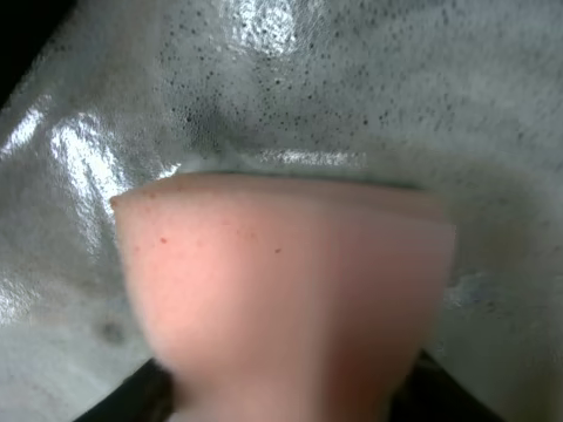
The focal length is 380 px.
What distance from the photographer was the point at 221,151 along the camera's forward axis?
0.296 ft

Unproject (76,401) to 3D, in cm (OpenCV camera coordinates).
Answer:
(-6.5, 6.0, 12.2)

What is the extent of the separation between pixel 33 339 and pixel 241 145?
0.091 metres

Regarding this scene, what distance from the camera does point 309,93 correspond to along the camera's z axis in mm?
83

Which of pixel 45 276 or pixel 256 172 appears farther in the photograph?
pixel 45 276

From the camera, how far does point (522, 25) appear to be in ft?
0.233

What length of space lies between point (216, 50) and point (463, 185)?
0.202 feet

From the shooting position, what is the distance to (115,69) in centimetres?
9.0

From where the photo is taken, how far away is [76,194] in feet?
0.332

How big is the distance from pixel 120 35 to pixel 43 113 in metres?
0.029

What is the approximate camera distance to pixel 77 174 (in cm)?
9.9

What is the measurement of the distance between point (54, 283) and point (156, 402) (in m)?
0.060

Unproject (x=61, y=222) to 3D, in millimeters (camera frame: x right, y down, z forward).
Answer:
(-59, 3, 104)

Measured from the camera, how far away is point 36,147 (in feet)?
0.326

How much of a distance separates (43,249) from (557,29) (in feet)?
0.436

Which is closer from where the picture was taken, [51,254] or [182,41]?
[182,41]

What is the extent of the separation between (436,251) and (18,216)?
0.359 ft

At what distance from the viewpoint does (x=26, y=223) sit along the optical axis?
107 mm

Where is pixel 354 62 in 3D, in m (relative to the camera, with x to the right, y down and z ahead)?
(0.015, -0.031, 0.079)

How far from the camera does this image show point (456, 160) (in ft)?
0.263

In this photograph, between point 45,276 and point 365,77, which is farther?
point 45,276
